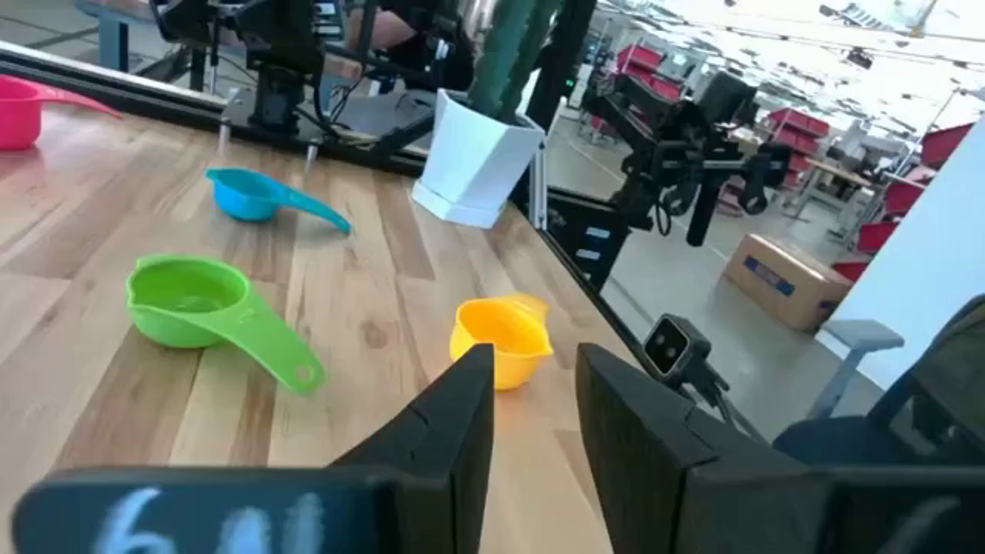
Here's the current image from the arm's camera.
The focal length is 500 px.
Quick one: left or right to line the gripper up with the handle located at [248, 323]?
Left.
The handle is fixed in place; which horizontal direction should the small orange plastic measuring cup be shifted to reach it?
Left.
